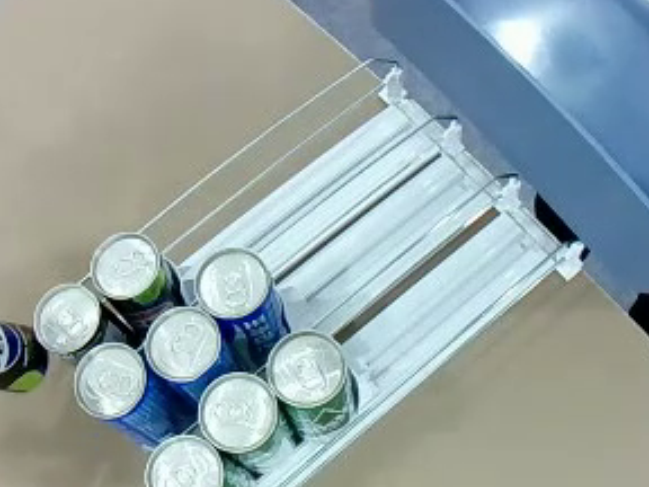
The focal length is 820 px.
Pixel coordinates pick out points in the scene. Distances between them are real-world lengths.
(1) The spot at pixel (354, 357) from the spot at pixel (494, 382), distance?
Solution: It's about 116 mm.
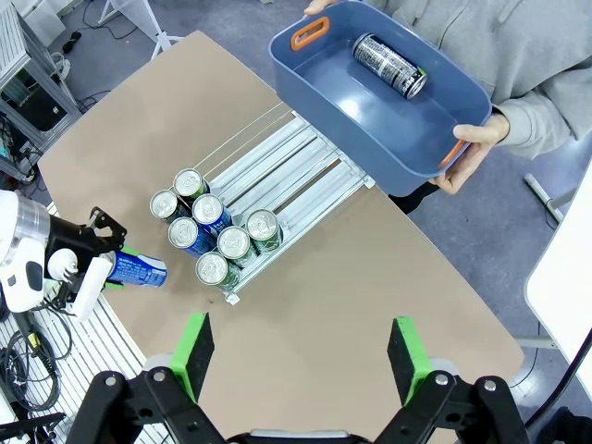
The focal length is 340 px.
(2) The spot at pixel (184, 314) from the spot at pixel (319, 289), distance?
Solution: It's about 273 mm.
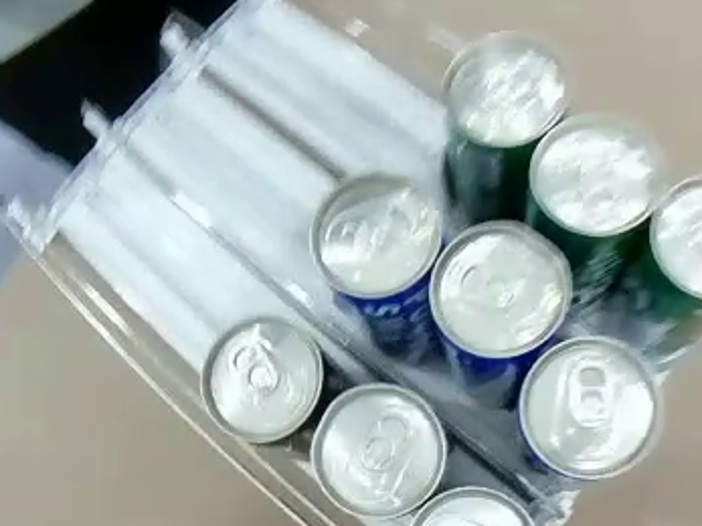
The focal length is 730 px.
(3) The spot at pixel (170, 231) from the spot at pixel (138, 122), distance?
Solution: It's about 88 mm.
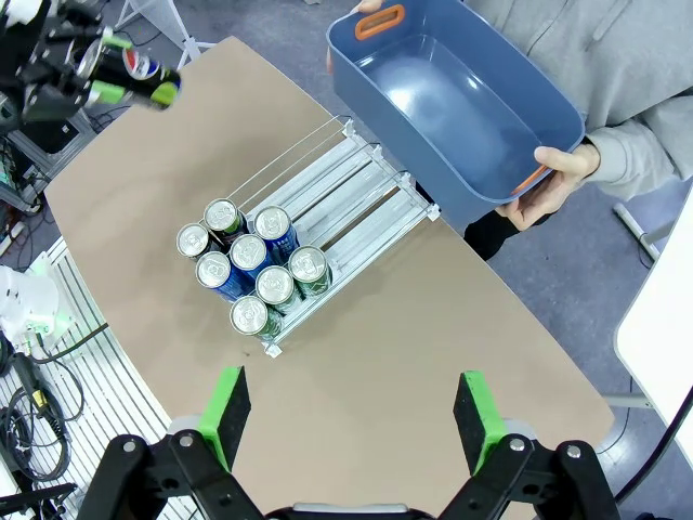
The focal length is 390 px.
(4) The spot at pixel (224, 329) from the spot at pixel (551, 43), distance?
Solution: It's about 672 mm.
